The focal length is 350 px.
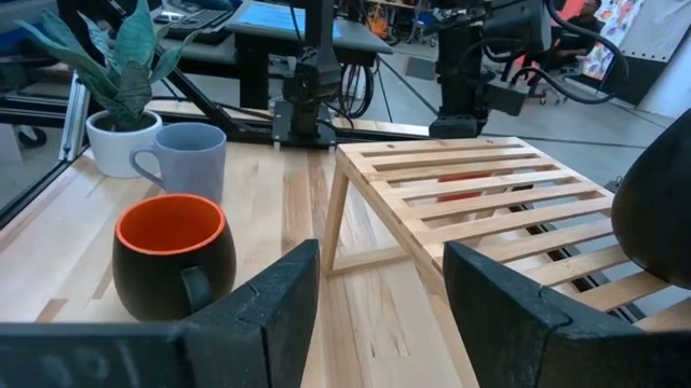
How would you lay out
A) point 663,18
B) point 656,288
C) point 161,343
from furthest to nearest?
point 663,18 > point 656,288 > point 161,343

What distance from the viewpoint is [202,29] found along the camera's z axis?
3.781 feet

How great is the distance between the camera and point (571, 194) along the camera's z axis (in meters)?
0.343

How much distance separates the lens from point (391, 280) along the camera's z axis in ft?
1.494

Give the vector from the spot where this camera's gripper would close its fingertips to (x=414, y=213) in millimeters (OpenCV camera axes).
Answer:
(38, -5, 165)

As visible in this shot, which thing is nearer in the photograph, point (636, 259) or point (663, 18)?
point (636, 259)

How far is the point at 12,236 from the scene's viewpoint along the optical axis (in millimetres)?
420

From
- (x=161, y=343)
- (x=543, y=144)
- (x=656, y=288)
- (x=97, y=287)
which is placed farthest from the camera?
(x=543, y=144)

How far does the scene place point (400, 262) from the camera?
0.488 metres

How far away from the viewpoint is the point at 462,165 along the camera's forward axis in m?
0.364

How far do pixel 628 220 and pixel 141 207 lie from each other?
0.413 m

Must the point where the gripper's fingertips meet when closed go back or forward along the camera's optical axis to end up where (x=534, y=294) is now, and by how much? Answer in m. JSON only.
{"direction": "back", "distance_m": 0.040}

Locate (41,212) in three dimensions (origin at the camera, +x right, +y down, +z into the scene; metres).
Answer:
(-0.415, 0.021, 0.464)

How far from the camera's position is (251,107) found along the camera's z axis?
3.668 ft

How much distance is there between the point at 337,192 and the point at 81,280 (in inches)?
11.77

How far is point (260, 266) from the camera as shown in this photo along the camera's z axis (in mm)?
442

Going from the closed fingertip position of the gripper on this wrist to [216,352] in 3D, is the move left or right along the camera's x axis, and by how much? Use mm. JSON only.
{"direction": "left", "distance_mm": 27}

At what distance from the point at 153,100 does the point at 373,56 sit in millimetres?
638

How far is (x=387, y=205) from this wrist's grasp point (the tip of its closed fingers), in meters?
0.173

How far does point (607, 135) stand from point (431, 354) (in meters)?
5.054

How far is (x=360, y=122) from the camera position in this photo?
922 mm

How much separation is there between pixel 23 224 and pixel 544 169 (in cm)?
64.1

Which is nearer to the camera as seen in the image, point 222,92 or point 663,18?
point 222,92

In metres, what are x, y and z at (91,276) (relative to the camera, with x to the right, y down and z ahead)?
(-0.292, 0.089, 0.389)

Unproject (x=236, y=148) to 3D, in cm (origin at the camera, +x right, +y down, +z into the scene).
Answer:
(-23.1, -9.9, 70.8)

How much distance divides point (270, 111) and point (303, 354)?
0.870 meters

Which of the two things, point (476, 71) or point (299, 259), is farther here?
point (476, 71)
